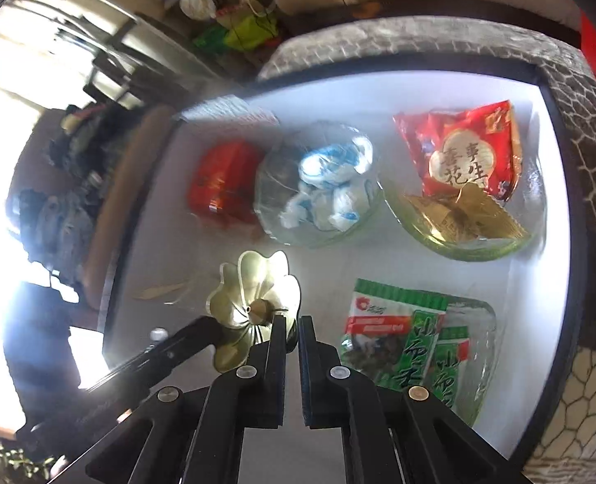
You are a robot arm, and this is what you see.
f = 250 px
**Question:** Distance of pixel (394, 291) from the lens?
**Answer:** around 16.8 centimeters

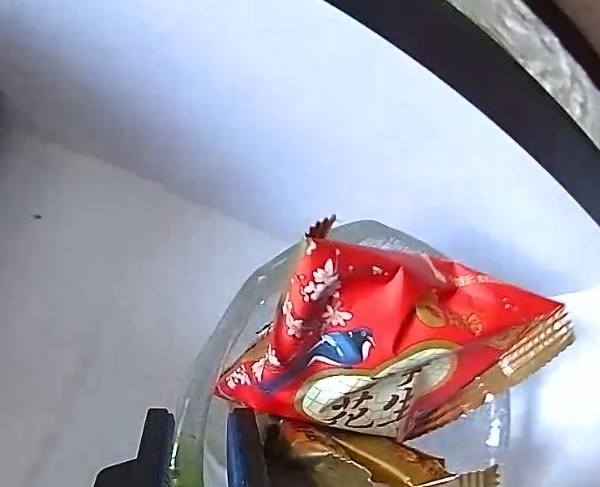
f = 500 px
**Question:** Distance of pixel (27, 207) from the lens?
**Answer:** around 13.5 centimeters

